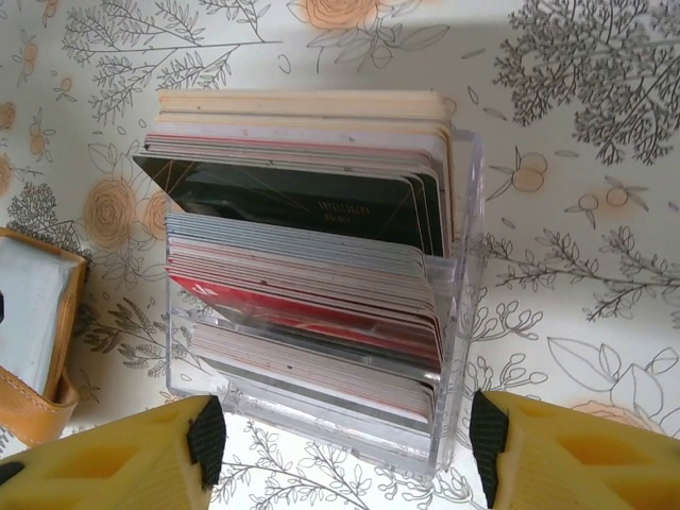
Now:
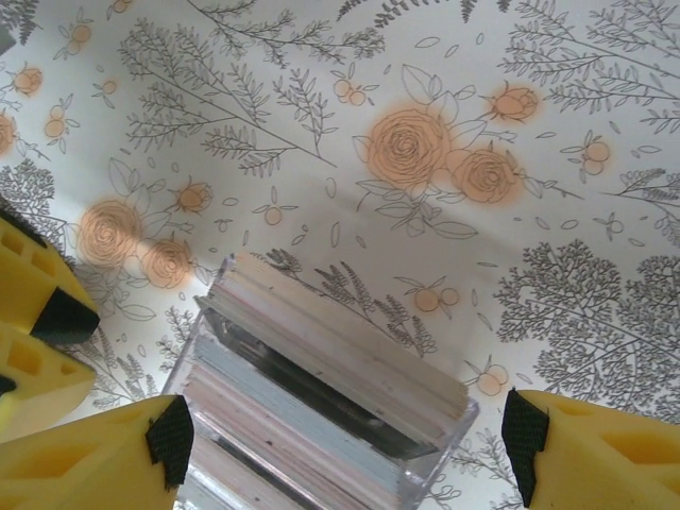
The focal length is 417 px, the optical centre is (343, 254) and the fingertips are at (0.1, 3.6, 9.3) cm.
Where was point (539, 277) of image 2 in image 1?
[538, 37]
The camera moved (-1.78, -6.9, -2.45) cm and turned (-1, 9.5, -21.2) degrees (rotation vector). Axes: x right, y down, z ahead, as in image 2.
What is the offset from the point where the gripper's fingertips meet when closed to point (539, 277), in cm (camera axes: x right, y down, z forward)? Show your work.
In image 1: (538, 37)
Lens distortion: small
With the camera's turn undone = (538, 37) rotated by (1, -9.5, 21.2) degrees = (522, 112)
Shift in y = 112 - 277 = -165 px
Pixels from centre = 112 - 254 = -142 px
Depth = (focal length × move down - pixels from centre × move ahead) / shift = (417 × (-6.9) - (-142) × (-2.45)) / (-165) = (-2877.3 - 347.9) / (-165) = -3225.2 / (-165) = 19.5 cm
Right of the camera = (x - centre x) × depth / focal length = (539 - 343) × 19.5 / 417 = 9.2 cm
Down from the camera = (y - centre y) × depth / focal length = (277 - 254) × 19.5 / 417 = 1.1 cm
Offset = (right, down, depth) - fingertips = (9.2, 1.1, 19.5) - (0.1, 3.6, 9.3) = (9.1, -2.5, 10.2) cm
Would the fingertips close on that exact spot? no
